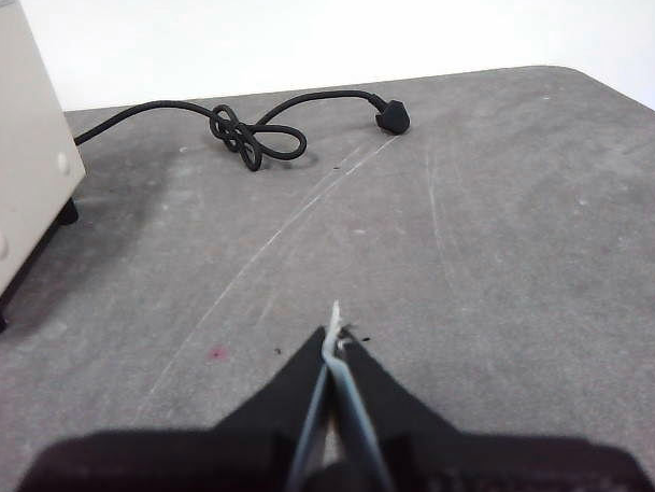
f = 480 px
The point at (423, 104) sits 0.61 meters from the camera.
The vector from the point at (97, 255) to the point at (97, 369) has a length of 0.13 meters.
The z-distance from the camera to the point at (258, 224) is 0.40 meters.
